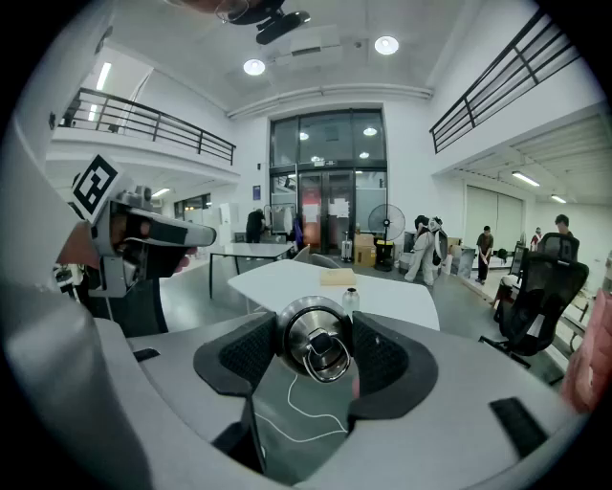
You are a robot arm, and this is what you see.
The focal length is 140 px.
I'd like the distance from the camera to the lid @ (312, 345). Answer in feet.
0.3 feet
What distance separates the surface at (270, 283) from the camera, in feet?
2.9 feet
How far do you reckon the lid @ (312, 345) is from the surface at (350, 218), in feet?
13.1 feet
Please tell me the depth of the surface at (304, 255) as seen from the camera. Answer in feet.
5.7 feet
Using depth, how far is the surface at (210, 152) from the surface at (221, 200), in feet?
5.6 feet
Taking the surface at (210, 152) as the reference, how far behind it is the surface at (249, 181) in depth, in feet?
3.2 feet
